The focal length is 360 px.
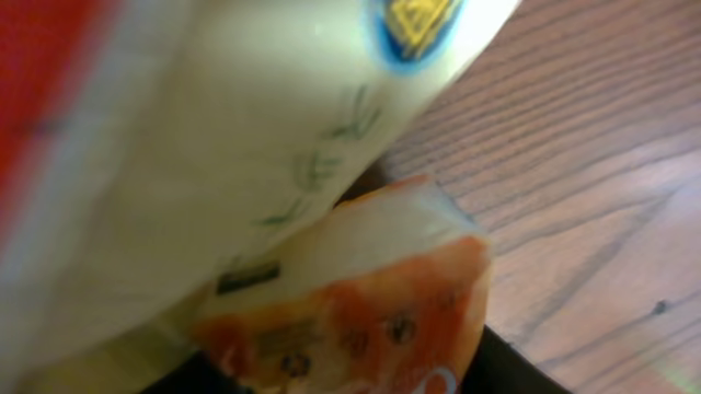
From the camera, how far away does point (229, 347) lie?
6.9cm

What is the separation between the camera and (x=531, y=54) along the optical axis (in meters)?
0.11

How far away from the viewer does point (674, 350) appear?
0.18m

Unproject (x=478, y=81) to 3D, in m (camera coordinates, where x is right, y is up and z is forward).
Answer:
(0.038, 0.035, 0.107)

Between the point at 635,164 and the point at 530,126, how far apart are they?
5.7 centimetres

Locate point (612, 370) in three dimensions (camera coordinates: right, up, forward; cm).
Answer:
(12.8, -8.5, 17.3)

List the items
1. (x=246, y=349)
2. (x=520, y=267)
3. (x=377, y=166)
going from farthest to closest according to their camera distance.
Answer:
(x=520, y=267), (x=377, y=166), (x=246, y=349)

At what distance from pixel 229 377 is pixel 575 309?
0.480 ft

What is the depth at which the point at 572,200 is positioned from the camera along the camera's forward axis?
0.434 ft

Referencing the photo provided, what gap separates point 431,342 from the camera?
0.07m

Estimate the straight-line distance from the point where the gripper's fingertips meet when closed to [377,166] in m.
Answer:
0.04

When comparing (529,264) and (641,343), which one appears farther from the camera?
(641,343)

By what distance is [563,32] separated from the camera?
0.11m

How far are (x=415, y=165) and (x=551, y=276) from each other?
79 millimetres

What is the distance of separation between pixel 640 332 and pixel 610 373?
2.5cm

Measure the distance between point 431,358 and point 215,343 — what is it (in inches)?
1.62

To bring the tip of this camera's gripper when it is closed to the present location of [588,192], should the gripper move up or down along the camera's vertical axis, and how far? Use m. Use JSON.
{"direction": "up", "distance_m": 0.036}

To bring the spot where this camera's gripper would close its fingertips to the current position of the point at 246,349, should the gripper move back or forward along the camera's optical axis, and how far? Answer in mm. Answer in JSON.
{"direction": "back", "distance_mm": 30}

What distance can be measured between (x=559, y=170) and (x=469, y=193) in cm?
3.7

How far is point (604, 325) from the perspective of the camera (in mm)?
161

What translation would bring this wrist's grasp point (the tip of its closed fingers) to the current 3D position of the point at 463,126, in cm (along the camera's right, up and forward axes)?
(3.5, 5.6, 1.5)

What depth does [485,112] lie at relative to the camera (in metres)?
0.11

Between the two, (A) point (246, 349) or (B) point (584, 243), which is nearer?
(A) point (246, 349)

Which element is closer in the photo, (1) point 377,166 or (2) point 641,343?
(1) point 377,166

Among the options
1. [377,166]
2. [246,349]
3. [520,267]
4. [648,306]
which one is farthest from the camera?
[648,306]

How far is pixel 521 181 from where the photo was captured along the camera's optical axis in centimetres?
12.3

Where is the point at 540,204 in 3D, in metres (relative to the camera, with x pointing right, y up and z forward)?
(0.068, -0.002, 0.129)
